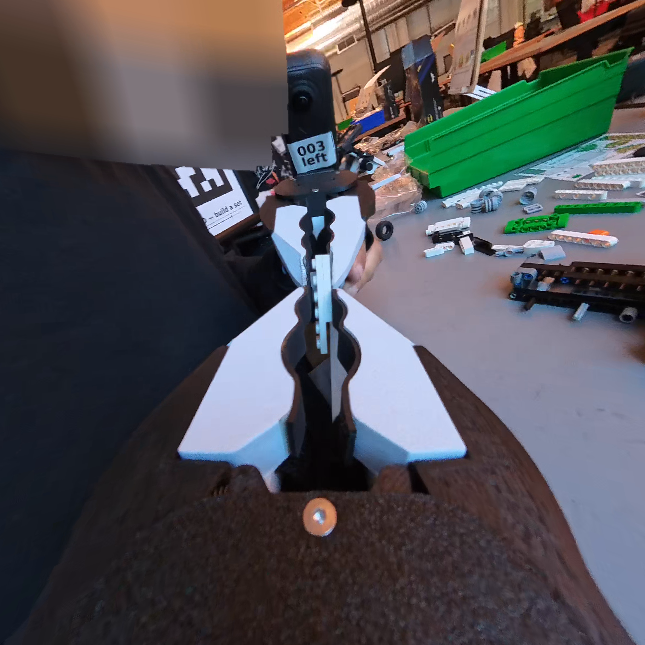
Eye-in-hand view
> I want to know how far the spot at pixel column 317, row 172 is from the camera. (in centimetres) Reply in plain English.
It's roughly 26.1 cm from the lens.
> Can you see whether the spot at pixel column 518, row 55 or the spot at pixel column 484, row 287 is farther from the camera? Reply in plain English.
I think the spot at pixel column 518, row 55.
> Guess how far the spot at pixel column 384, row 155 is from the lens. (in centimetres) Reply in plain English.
The camera is 126.7 cm from the spot at pixel column 384, row 155.
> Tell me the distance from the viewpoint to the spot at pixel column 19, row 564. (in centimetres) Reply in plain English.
Depth: 12.4 cm.
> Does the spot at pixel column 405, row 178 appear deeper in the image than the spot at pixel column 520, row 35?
no
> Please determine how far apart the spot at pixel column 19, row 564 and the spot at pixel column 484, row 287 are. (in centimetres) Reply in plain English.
Best guess: 35.8 cm.
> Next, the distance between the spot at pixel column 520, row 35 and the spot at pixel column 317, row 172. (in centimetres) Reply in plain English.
Close to 659.2 cm.
